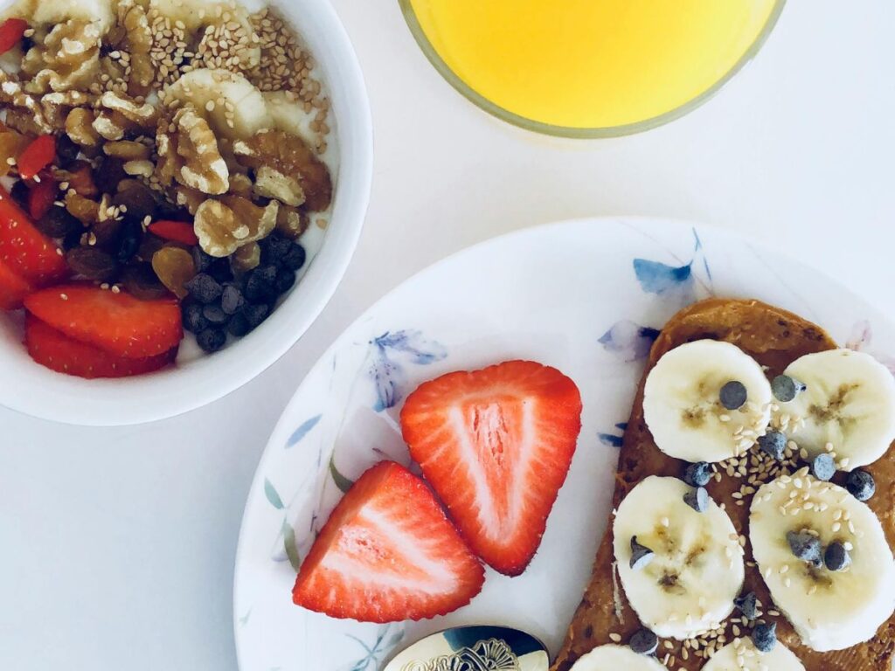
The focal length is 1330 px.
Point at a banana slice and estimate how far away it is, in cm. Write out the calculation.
Location: (676, 558)
Edge pixels: (648, 478), (702, 632)
Size in the image = sqrt((702 - 648)^2 + (632 - 478)^2) = 163 px
Real size ≈ 3.3 cm
Depth = focal length * real size / size in the image = 1330 * 3.3 / 163 = 26.9 cm
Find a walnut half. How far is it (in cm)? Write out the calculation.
Location: (191, 154)
Edge pixels: (172, 120), (215, 194)
Size in the image = sqrt((215 - 172)^2 + (194 - 120)^2) = 86 px
Real size ≈ 1.6 cm
Depth = focal length * real size / size in the image = 1330 * 1.6 / 86 = 24.7 cm
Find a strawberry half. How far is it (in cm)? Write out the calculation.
Location: (496, 453)
Edge pixels: (489, 367), (507, 574)
Size in the image = sqrt((507 - 489)^2 + (574 - 367)^2) = 208 px
Real size ≈ 4.2 cm
Depth = focal length * real size / size in the image = 1330 * 4.2 / 208 = 26.9 cm
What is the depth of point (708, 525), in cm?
26.5
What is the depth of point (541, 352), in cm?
27.3
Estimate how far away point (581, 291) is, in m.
0.27
